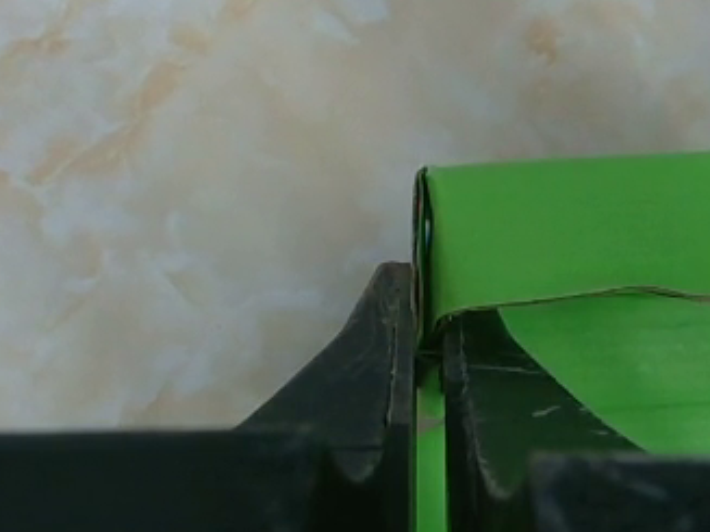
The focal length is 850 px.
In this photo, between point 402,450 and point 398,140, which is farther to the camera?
point 398,140

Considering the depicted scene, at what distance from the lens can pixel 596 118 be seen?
0.246 metres

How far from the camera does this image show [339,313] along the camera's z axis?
22.5 cm

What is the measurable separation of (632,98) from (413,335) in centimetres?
16.9

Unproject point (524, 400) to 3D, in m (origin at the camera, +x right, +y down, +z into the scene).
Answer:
(0.017, 0.014, 0.088)

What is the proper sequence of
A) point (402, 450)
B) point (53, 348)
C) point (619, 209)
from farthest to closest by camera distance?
point (53, 348), point (619, 209), point (402, 450)

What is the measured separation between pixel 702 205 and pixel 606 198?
0.041ft

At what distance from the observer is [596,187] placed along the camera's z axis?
10.9cm

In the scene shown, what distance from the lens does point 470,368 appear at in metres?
0.098

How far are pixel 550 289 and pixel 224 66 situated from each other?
15.1 cm

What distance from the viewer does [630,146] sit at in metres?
0.246

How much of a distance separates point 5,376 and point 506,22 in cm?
16.5

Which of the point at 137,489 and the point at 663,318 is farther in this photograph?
the point at 663,318

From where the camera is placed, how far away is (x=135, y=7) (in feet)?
0.752

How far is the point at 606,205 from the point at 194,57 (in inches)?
5.96

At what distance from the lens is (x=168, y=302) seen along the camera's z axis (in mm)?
218

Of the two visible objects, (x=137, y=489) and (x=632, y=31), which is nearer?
(x=137, y=489)

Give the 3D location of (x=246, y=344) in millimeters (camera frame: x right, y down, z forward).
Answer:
(-27, 19, 220)

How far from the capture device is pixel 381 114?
235mm

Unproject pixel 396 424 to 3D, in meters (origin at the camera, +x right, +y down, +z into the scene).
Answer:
(0.004, 0.015, 0.083)

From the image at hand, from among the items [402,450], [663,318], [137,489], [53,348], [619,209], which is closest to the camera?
[137,489]

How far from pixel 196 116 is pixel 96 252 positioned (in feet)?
0.143

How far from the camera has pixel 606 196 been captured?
4.29 inches
